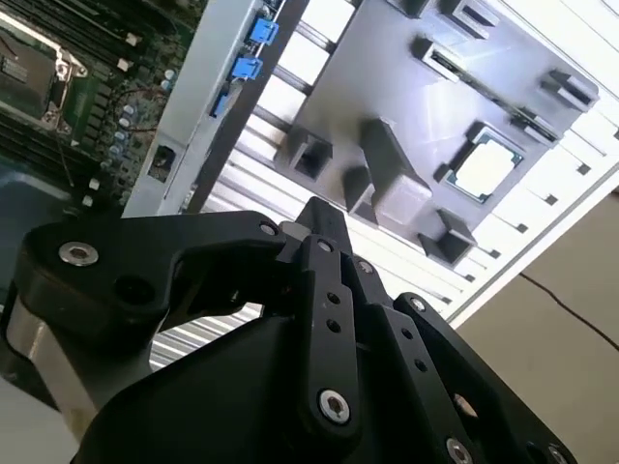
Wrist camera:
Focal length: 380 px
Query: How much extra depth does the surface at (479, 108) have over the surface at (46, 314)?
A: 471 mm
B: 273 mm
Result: B
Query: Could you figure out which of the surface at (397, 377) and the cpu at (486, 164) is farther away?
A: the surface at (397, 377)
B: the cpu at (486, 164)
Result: B
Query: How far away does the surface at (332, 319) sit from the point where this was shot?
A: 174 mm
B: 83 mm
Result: B
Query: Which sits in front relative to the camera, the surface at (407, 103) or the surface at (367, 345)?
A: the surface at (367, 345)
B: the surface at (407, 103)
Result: A
